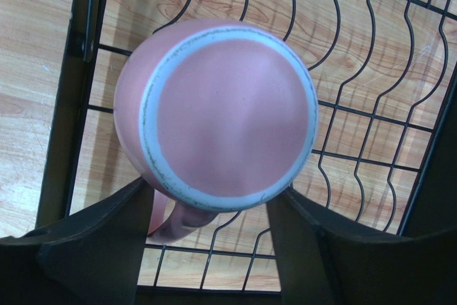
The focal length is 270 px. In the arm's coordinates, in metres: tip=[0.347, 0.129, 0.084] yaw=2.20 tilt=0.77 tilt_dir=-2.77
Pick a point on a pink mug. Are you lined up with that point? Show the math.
Pink mug: at (221, 114)
Spot straight below the gripper: (189, 161)
Error right in the picture ~ -0.010 m, after correcting for the viewing angle (in raw pixels, the point is right of the landing spot)
Error up in the picture ~ 0.038 m
Picture right, in the arm's axes = (cos(yaw), sin(yaw)) = (cos(2.20), sin(2.20)) = (-0.589, 0.808)
Picture up, in the arm's axes = (-sin(yaw), cos(yaw)) = (-0.808, -0.589)
Move = error right * picture right + error up * picture up = -0.010 * (-0.589, 0.808) + 0.038 * (-0.808, -0.589) = (-0.025, -0.030) m
Target = tip + move = (0.347, 0.129) + (-0.025, -0.030) = (0.322, 0.099) m
Length of the move = sqrt((-0.025)**2 + (-0.030)**2) = 0.039 m
Lined up (within 0.02 m)? 0.039 >= 0.02, so no
